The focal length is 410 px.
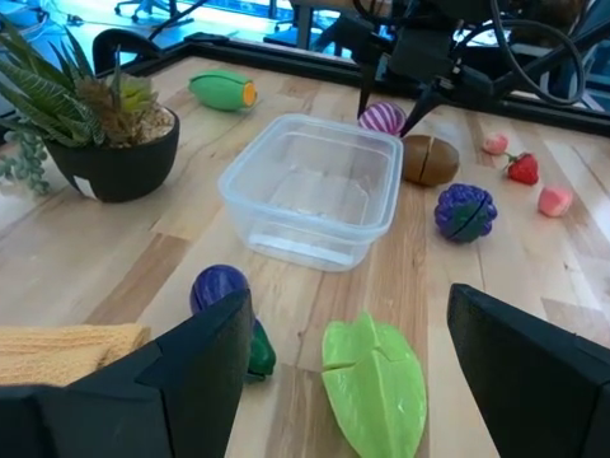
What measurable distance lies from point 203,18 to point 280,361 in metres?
4.33

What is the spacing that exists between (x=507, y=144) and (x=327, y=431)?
0.50 meters

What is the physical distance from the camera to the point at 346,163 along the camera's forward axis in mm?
412

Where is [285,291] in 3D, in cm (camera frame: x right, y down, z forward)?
(-1.3, 4.3, 28.2)

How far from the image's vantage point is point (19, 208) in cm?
32.0

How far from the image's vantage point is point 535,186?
46.7cm

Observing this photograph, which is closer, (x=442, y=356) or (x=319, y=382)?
(x=319, y=382)

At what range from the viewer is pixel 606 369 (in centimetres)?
6.1

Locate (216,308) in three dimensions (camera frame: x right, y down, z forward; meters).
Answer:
(-0.020, 0.018, 0.092)

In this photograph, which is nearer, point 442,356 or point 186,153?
point 442,356

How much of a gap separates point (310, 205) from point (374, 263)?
8.8 centimetres

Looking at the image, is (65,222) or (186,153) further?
(186,153)

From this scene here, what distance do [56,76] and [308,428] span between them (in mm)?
270

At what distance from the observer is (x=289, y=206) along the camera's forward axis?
368mm

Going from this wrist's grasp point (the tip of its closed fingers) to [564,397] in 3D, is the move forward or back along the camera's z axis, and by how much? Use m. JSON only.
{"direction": "back", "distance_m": 0.046}

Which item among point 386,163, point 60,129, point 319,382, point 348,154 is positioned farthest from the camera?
point 348,154

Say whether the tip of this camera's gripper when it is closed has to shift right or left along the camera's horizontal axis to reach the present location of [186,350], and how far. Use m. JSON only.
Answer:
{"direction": "left", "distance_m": 0.032}

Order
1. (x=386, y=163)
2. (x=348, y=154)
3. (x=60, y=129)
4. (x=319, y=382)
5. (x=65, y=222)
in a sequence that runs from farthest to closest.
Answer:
(x=348, y=154)
(x=386, y=163)
(x=65, y=222)
(x=60, y=129)
(x=319, y=382)

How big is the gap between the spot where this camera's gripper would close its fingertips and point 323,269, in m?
0.20

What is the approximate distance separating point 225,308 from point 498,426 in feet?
0.20

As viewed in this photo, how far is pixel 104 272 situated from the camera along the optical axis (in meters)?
0.28

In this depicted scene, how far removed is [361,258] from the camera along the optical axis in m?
0.30

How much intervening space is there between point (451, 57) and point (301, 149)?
0.18 metres

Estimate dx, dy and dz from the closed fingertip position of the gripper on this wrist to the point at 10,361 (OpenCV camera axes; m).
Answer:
(-0.140, 0.038, 0.070)

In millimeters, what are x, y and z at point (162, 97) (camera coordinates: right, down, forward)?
(-187, -172, 542)

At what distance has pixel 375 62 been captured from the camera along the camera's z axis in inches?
18.10

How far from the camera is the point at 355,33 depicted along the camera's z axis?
441 millimetres
